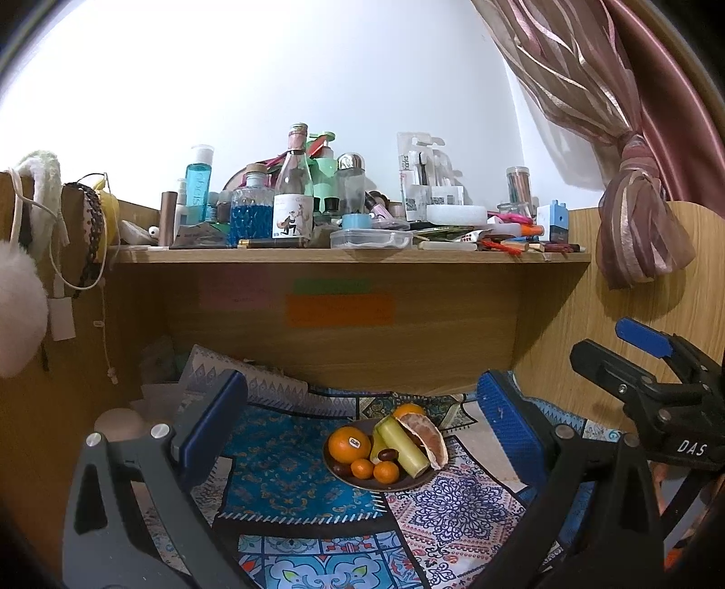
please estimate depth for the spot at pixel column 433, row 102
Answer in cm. 51.1
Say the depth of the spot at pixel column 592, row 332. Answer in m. 0.358
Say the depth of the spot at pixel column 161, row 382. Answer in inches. 15.4
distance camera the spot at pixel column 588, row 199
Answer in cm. 38.5
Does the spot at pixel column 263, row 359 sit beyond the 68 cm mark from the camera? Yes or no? no
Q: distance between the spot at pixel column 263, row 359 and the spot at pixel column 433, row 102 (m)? 0.664
